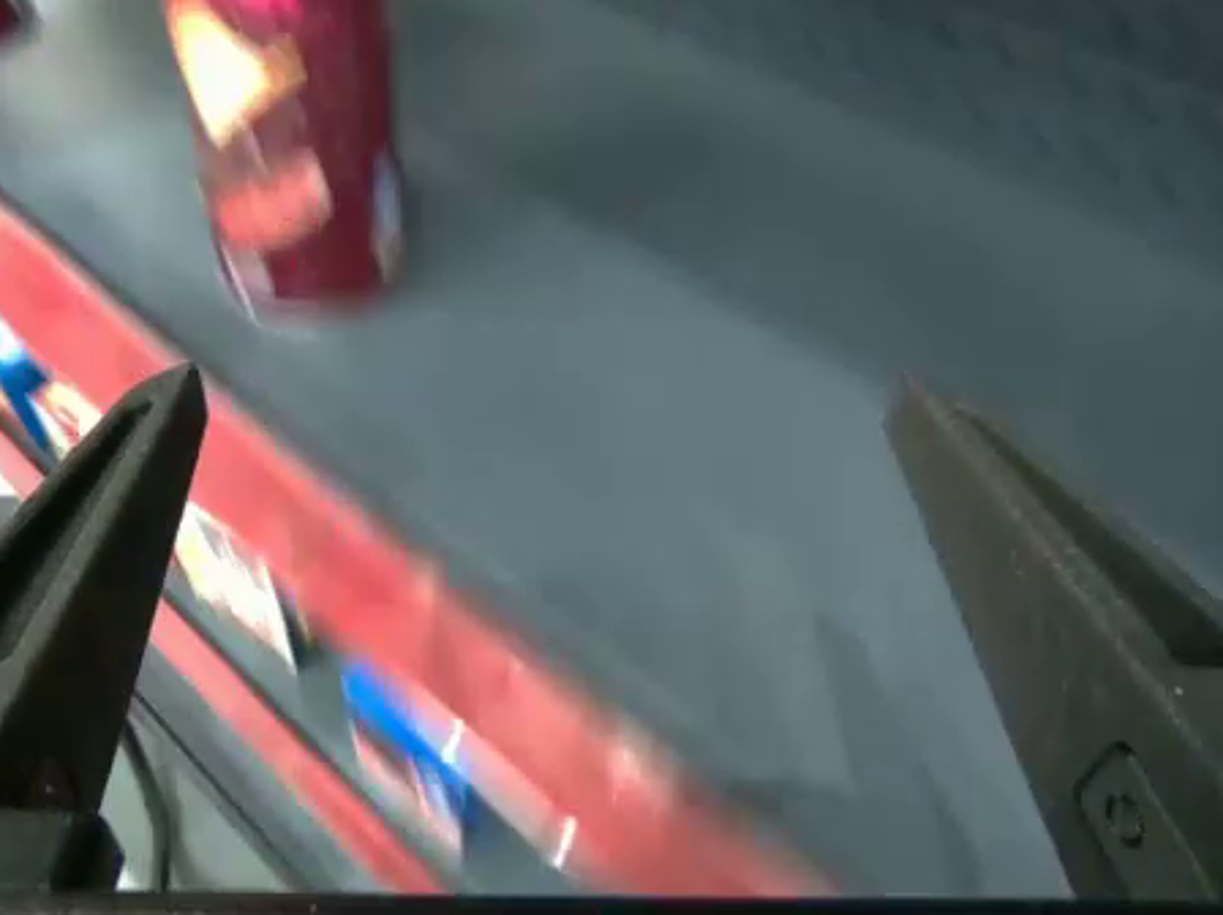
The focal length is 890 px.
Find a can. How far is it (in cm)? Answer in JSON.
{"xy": [279, 25], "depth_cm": 22.6}
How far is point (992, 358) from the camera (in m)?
0.325
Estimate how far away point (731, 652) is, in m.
0.243
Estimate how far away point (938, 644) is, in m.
0.247
